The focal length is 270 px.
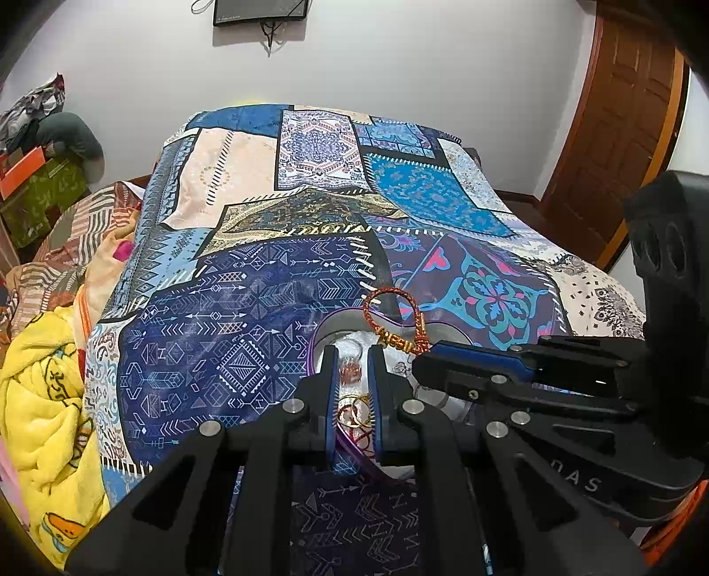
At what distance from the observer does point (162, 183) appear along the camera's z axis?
0.34 metres

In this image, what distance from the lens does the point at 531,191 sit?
1.79 metres

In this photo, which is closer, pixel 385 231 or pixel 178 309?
pixel 178 309

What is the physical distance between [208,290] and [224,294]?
0.045 feet

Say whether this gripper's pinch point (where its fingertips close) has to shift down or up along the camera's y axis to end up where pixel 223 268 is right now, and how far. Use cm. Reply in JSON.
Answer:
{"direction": "up", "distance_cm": 4.8}

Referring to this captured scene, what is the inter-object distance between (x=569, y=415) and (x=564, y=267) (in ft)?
1.12

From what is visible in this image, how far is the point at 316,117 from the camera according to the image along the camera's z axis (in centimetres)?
55.2

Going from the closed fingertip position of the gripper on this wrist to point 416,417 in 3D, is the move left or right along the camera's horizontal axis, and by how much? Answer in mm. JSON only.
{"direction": "right", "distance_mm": 18}

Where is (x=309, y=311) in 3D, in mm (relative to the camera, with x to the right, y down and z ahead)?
(-31, 17, 179)

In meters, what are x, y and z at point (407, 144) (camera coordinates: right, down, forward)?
(0.121, -0.332, 0.572)

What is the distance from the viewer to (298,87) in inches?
39.02

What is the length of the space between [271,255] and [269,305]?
4.5 centimetres

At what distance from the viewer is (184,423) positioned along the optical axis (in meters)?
0.12

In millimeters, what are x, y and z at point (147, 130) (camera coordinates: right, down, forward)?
(-1014, -758, 864)

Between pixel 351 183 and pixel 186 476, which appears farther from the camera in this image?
pixel 351 183

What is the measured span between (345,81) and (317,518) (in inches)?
55.60

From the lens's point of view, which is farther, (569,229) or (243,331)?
(569,229)

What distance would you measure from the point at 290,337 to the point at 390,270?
9.1 centimetres

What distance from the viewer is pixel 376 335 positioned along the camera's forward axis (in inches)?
6.40

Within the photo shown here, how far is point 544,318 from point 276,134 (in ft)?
1.84

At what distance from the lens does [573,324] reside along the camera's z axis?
222 millimetres

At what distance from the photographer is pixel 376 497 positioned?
0.11m

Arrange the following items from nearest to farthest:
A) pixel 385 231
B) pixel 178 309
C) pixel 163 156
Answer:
pixel 178 309, pixel 385 231, pixel 163 156

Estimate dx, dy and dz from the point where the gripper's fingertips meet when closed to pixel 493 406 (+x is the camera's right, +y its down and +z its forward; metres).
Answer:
(0.051, 0.010, -0.046)

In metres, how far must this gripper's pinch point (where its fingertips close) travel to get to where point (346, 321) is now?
0.03

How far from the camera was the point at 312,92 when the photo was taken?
1027mm

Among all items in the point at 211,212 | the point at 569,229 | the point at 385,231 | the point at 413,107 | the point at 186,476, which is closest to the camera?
the point at 186,476
